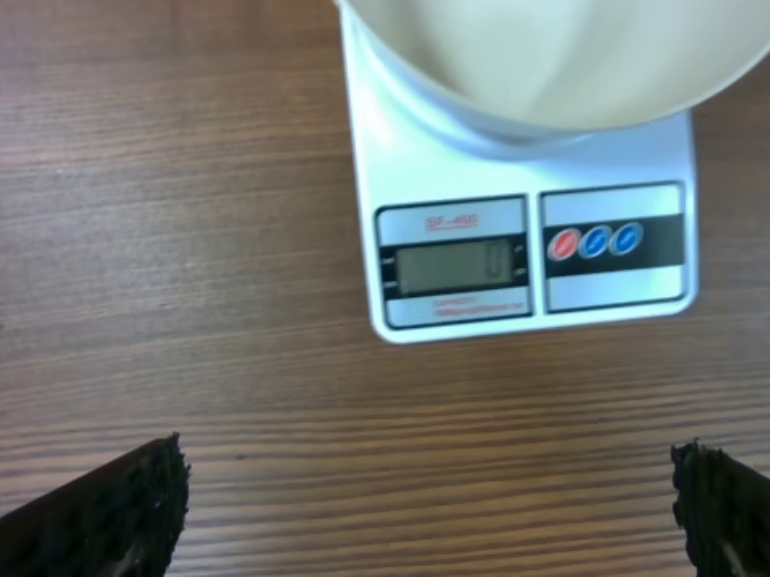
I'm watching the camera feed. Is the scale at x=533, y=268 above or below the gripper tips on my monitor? above
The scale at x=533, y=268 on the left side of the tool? no
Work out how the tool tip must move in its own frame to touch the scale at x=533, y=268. right 4.1 centimeters, down 2.6 centimeters, forward 14.6 centimeters
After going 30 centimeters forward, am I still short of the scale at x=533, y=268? no
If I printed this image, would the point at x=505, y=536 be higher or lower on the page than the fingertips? lower
